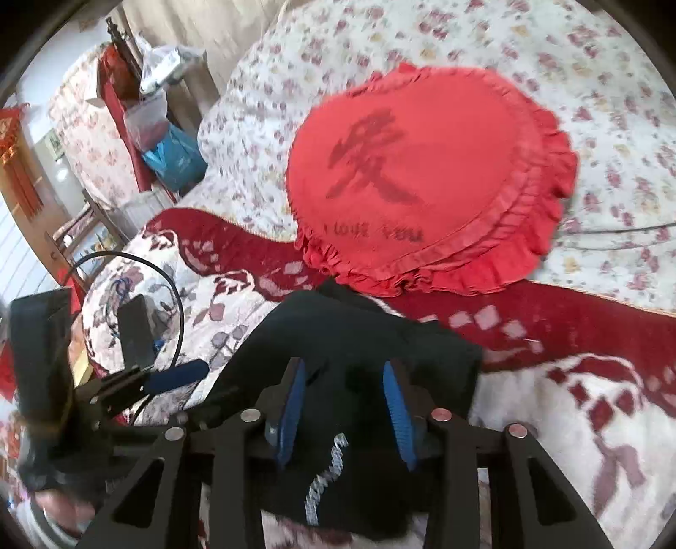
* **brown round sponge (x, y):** Not in frame
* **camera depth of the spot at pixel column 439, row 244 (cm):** 25
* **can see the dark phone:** Yep
